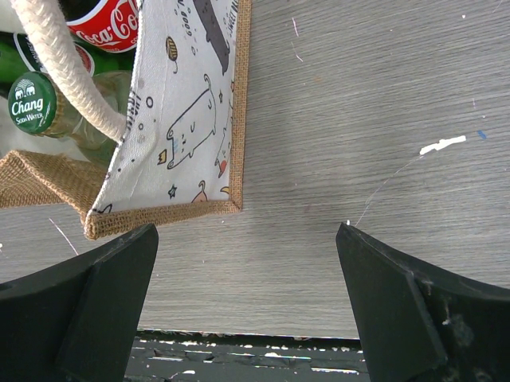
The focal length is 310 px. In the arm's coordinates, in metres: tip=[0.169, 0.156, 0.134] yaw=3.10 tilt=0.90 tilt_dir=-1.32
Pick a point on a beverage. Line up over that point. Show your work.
Beverage: pixel (40, 109)
Going straight down, the gripper lands at: (299, 211)
Gap right in the picture ≈ -0.078 m
Gap up in the picture ≈ 0.055 m
Picture right, in the arm's axes = (cos(yaw), sin(yaw)) = (cos(3.10), sin(3.10)) = (-0.999, 0.042)
Picture up, in the arm's axes = (-sin(yaw), cos(yaw)) = (-0.042, -0.999)
Move = gap right · picture right + gap up · picture up = -0.078 · (-0.999, 0.042) + 0.055 · (-0.042, -0.999) = (0.076, -0.058) m
Target = tip + move = (0.169, 0.156) + (0.076, -0.058) = (0.245, 0.098) m
Distance to move = √(0.076² + (-0.058)²) = 0.096 m
Lined up before moving (within 0.02 m)? 0.096 ≥ 0.02, so no
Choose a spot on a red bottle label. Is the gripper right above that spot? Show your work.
Red bottle label: pixel (108, 27)
Going straight down, the gripper lands at: (299, 211)
Gap right in the picture ≈ -0.073 m
Gap up in the picture ≈ 0.105 m
Picture right, in the arm's axes = (cos(yaw), sin(yaw)) = (cos(3.10), sin(3.10)) = (-0.999, 0.042)
Picture up, in the arm's axes = (-sin(yaw), cos(yaw)) = (-0.042, -0.999)
Move = gap right · picture right + gap up · picture up = -0.073 · (-0.999, 0.042) + 0.105 · (-0.042, -0.999) = (0.069, -0.108) m
Target = tip + move = (0.169, 0.156) + (0.069, -0.108) = (0.238, 0.048) m
Distance to move = √(0.069² + (-0.108)²) = 0.128 m
Lined up (within 0.02 m)? 0.128 ≥ 0.02, so no
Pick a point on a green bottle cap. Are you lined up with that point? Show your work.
Green bottle cap: pixel (33, 95)
Going straight down, the gripper lands at: (299, 211)
Gap right in the picture ≈ -0.082 m
Gap up in the picture ≈ 0.061 m
Picture right, in the arm's axes = (cos(yaw), sin(yaw)) = (cos(3.10), sin(3.10)) = (-0.999, 0.042)
Picture up, in the arm's axes = (-sin(yaw), cos(yaw)) = (-0.042, -0.999)
Move = gap right · picture right + gap up · picture up = -0.082 · (-0.999, 0.042) + 0.061 · (-0.042, -0.999) = (0.079, -0.064) m
Target = tip + move = (0.169, 0.156) + (0.079, -0.064) = (0.248, 0.092) m
Distance to move = √(0.079² + (-0.064)²) = 0.102 m
Lined up (within 0.02 m)? 0.102 ≥ 0.02, so no
